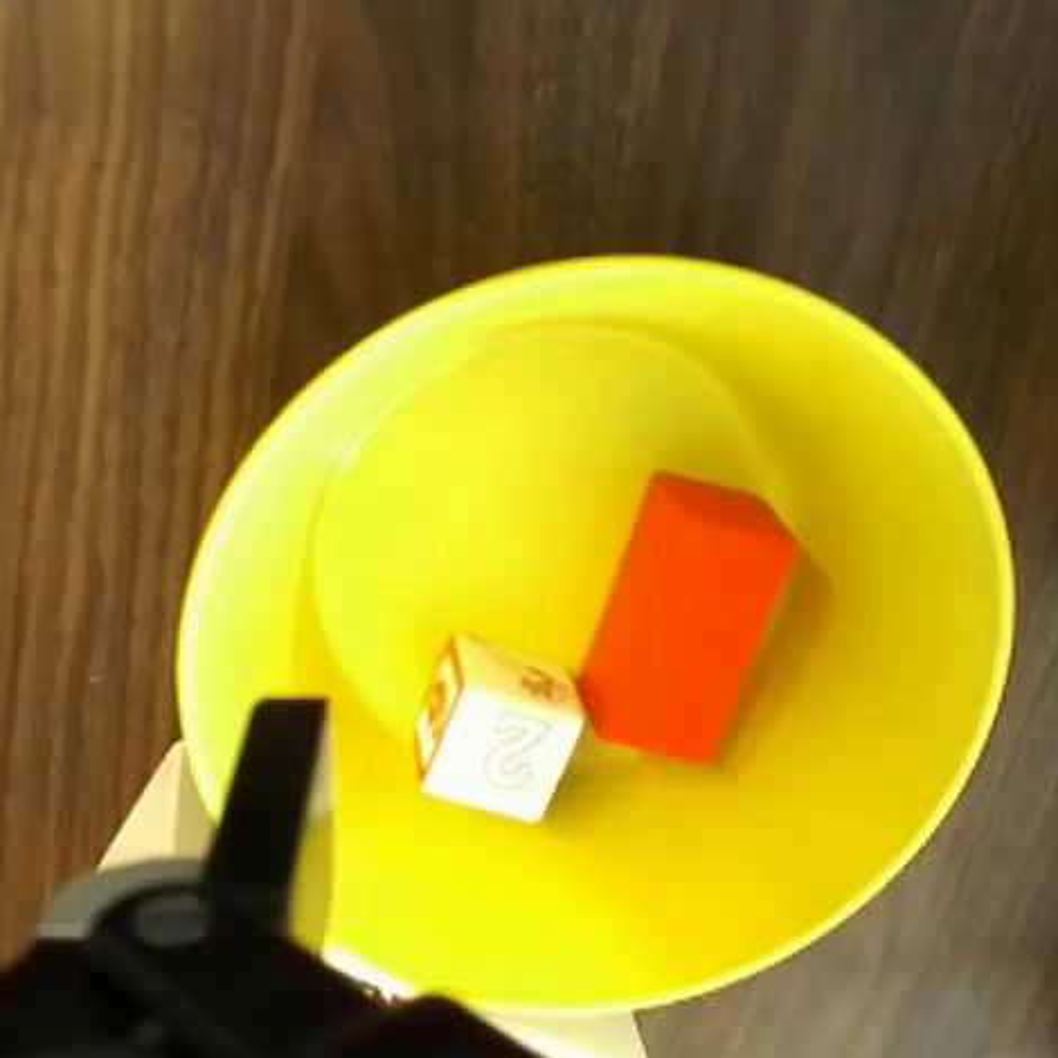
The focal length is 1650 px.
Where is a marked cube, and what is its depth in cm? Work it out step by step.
Location: (503, 734)
Edge pixels: (472, 808), (527, 660)
Apparent size = √((527 − 472)² + (808 − 660)²) = 158 px
True size ≈ 3.7 cm
Depth = focal length × true size ÷ apparent size = 1650 × 3.7 ÷ 158 = 38.6 cm
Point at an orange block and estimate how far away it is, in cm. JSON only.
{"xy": [685, 622], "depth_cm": 37.8}
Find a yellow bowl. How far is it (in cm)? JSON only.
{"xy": [518, 464], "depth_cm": 39.1}
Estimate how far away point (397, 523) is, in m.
0.394
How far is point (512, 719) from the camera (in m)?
0.383
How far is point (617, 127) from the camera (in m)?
0.367
